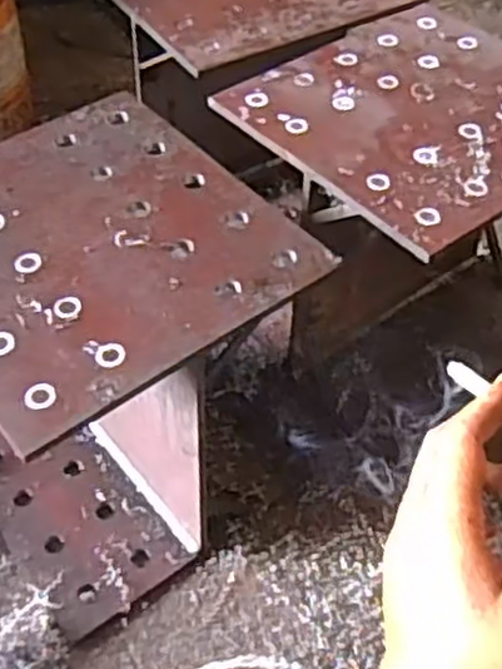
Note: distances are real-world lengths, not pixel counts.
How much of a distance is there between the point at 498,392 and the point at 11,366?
0.514 m

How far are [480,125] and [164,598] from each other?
2.314 ft

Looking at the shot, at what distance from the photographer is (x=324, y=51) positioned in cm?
120.1

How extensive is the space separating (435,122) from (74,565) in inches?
28.18

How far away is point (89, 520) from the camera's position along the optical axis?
1.155 m

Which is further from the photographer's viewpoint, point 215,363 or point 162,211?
point 215,363

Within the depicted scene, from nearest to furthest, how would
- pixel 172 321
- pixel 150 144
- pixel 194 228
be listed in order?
pixel 172 321
pixel 194 228
pixel 150 144

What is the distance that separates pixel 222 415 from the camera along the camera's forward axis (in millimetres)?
1257

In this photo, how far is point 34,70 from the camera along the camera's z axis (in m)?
2.145

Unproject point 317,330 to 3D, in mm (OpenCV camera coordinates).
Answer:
(96, -8, 1277)

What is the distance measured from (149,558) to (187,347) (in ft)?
1.316

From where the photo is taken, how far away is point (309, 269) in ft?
2.996

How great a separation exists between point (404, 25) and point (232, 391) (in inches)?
23.41

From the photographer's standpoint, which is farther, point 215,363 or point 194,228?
point 215,363

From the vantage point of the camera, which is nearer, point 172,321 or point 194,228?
point 172,321

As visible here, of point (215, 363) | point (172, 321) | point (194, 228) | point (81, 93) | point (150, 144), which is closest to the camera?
point (172, 321)

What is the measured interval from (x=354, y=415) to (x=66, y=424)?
62.0 centimetres

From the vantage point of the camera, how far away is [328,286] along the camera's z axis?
4.188ft

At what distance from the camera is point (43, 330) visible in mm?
847

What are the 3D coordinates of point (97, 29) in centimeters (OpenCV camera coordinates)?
(-39.8, -78.7, 217.7)

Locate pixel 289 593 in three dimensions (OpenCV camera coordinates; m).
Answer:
(0.046, 0.315, 1.110)

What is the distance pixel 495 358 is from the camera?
134.8cm

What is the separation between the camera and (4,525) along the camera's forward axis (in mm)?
1158
